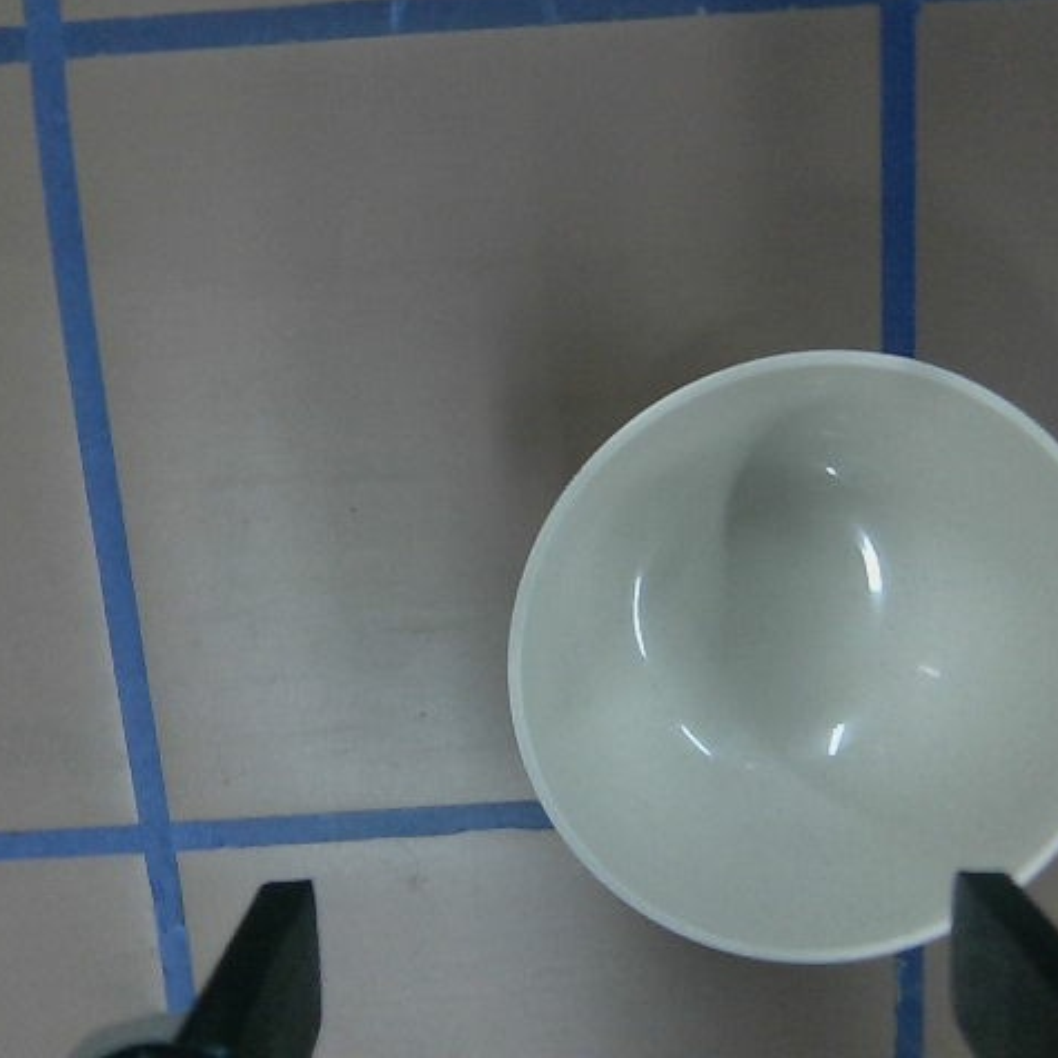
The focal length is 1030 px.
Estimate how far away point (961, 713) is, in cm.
29.8
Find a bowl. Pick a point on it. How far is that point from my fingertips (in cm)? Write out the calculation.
Where the fingertips would meet: pixel (627, 897), depth ≈ 16.0 cm
Bowl: pixel (825, 647), depth ≈ 31.9 cm
Forward = object depth − fingertip depth = 31.9 − 16.0 = 15.9 cm
Right of the fingertips ≈ 7.3 cm
Down from the fingertips ≈ -2.1 cm
Distance = √(forward² + right² + down²) = √(15.9² + 7.3² + (-2.1)²) = 17.6 cm
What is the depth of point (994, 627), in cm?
29.1
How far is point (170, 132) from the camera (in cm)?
28.7
